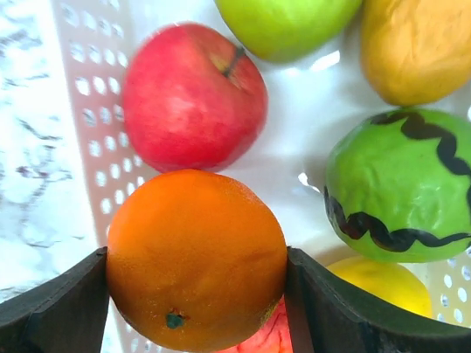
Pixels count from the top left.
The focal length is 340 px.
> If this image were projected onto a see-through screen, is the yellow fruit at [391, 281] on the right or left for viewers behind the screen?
left
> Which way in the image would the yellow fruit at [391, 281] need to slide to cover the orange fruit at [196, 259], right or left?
left
